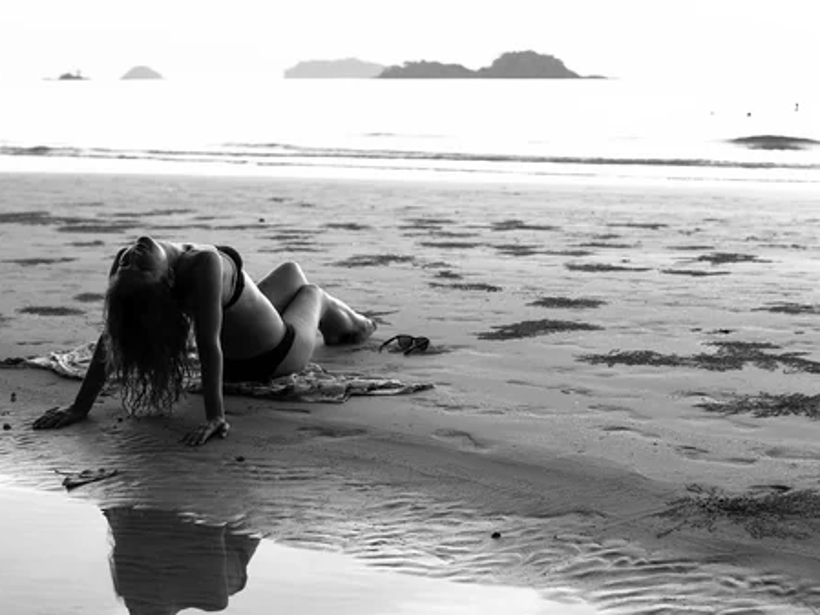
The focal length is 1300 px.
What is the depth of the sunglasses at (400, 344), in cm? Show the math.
Edges: (382, 341), (429, 347)
True span ~ 29.9 cm
Apparent span = sqrt((429 - 382)**2 + (347 - 341)**2) = 47 px
Depth = focal length * true span / apparent span = 1300 * 29.9 / 47 = 827.0 cm
